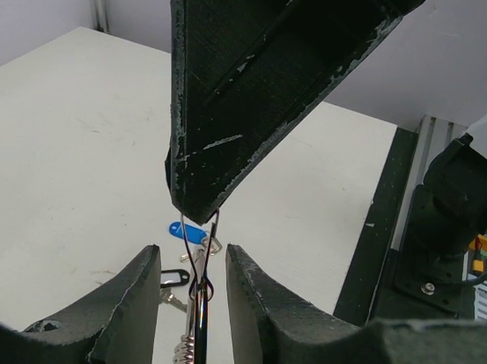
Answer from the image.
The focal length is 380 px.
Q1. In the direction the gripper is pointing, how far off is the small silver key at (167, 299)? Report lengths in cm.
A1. About 10.3 centimeters.

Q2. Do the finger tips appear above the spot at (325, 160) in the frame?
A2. No.

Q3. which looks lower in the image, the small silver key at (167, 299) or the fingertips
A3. In the image, the small silver key at (167, 299) appears lower than the fingertips.

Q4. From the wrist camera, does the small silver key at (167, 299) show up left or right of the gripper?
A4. Left, I think.

